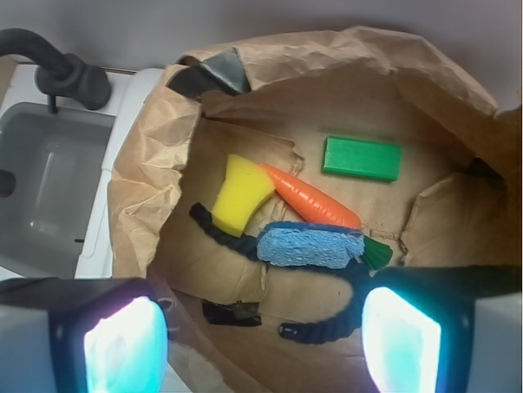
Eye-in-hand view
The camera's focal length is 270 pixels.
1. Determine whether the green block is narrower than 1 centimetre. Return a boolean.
false
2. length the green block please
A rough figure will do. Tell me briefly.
close to 6 centimetres
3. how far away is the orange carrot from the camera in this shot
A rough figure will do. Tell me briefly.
21 centimetres.
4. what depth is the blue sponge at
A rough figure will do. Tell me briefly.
18 centimetres, roughly.
